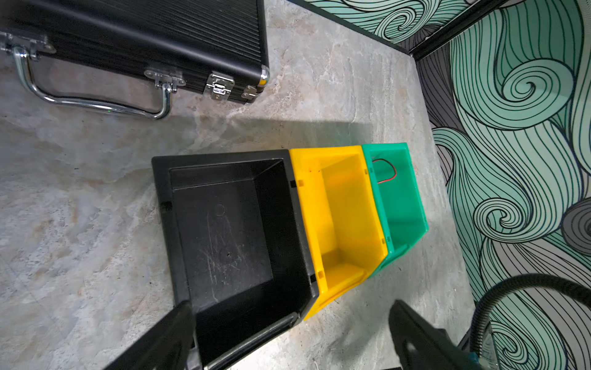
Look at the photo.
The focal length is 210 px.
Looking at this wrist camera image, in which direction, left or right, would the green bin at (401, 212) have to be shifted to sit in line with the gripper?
left
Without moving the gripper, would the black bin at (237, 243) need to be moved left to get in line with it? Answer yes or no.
No.
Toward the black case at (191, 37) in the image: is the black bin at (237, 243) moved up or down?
up
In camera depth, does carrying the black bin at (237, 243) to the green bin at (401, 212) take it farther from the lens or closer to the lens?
farther
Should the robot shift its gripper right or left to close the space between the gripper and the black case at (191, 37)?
left
